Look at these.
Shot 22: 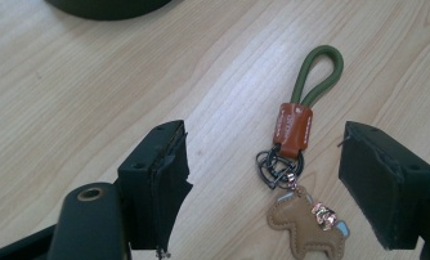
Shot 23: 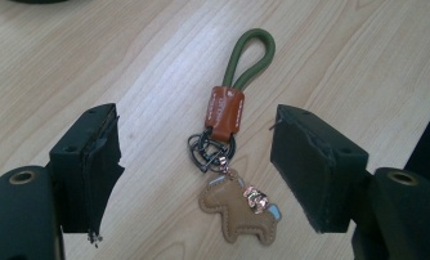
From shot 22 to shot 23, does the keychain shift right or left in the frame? Left.
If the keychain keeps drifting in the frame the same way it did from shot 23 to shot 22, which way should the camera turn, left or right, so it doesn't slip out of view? Right.
